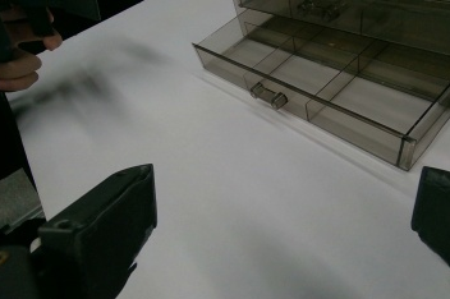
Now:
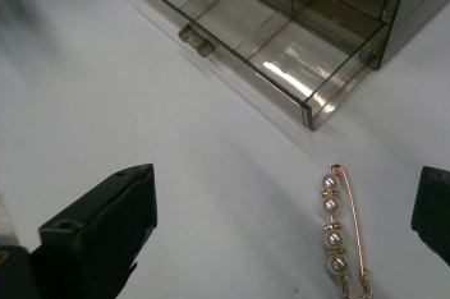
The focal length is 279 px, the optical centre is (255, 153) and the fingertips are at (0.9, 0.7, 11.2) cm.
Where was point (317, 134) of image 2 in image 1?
[413, 175]
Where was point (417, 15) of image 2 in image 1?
out of view
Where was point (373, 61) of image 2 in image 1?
out of view
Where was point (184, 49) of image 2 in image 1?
[252, 106]
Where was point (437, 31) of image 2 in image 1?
out of view
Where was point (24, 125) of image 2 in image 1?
[88, 181]
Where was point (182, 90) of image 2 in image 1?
[254, 141]
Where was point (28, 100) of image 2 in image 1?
[95, 158]
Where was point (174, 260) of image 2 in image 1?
out of view
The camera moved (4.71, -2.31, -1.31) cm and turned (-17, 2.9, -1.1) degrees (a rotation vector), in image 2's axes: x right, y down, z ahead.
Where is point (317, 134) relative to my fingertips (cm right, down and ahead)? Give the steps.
Same point in image 1: (413, 175)
Lens distortion: small
Without the rotation = (413, 175) rotated by (17, -2.9, 1.1) degrees = (398, 95)
Shift in x = 398 − 317 = 81 px
Pixels from centre = 398 − 255 = 143 px
Depth = (focal length × move right − pixels from centre × move ahead) ÷ shift = (279 × 4.71 − 143 × (-1.31)) ÷ 81 = (1314.09 − (-187.33)) ÷ 81 = 1501.42 ÷ 81 = 18.5 cm
Right of the camera = (x − centre x) × depth ÷ focal length = (317 − 255) × 18.5 ÷ 279 = 4.1 cm
Down from the camera = (y − centre y) × depth ÷ focal length = (134 − 153) × 18.5 ÷ 279 = -1.3 cm
Offset = (right, down, depth) − fingertips = (4.1, -1.3, 18.5) − (0.9, 0.7, 11.2) = (3.2, -2.0, 7.3) cm
Between the fingers? no
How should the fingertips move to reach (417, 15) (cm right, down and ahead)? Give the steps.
Same point in image 1: out of view, so can't triangulate
Depth by eye ≈ 17.4 cm
Right of the camera = (x − centre x) × depth ÷ focal length = (417 − 255) × 17.4 ÷ 279 = 10.1 cm
Down from the camera = (y − centre y) × depth ÷ focal length = (15 − 153) × 17.4 ÷ 279 = -8.6 cm
Offset = (right, down, depth) − fingertips = (10.1, -8.6, 17.4) − (0.9, 0.7, 11.2) = (9.2, -9.3, 6.2) cm
Between the fingers? no
